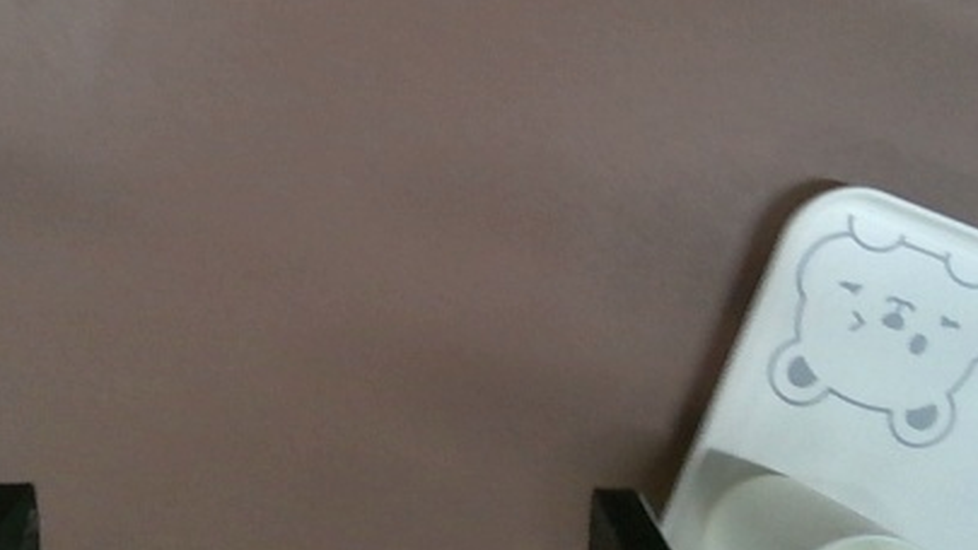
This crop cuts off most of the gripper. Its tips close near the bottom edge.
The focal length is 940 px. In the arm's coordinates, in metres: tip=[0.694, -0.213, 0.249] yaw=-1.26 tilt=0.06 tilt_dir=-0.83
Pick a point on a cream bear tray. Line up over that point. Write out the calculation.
Cream bear tray: pixel (935, 377)
Going straight down, the gripper lands at: (320, 289)
Gap right in the image ≈ 0.282 m
Gap up in the image ≈ -0.048 m
Image right, in the arm's axes = (cos(yaw), sin(yaw)) = (cos(-1.26), sin(-1.26)) = (0.306, -0.952)
Image up, in the arm's axes = (-sin(yaw), cos(yaw)) = (0.952, 0.306)
Move = gap right * image right + gap up * image up = 0.282 * (0.306, -0.952) + (-0.048) * (0.952, 0.306) = (0.041, -0.283) m
Target = tip + move = (0.694, -0.213) + (0.041, -0.283) = (0.735, -0.496) m
Distance to move = sqrt(0.041^2 + (-0.283)^2) = 0.286 m
Lined up to begin with (within 0.02 m)? 0.286 >= 0.02, so no
